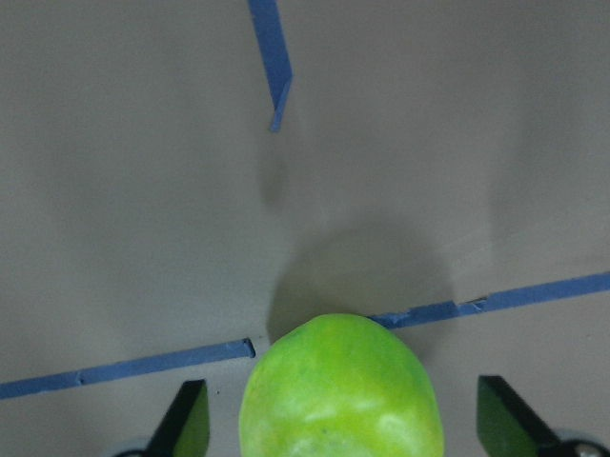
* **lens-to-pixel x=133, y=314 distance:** 210 mm
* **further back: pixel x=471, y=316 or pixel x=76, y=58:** pixel x=471, y=316
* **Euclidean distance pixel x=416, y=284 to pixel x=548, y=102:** 90 mm
